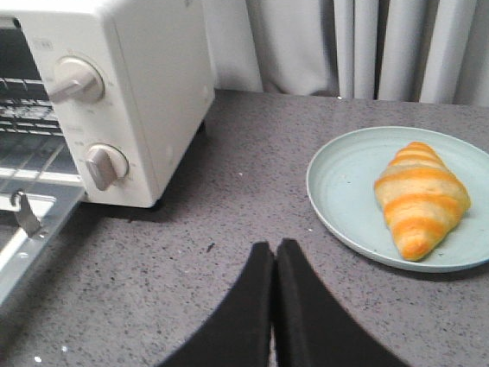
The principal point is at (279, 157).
Tell me the x, y and z of the bread as seen from the camera, in inches, with x right, y down, z forward. Answer: (4.9, 1.4, 14.4)
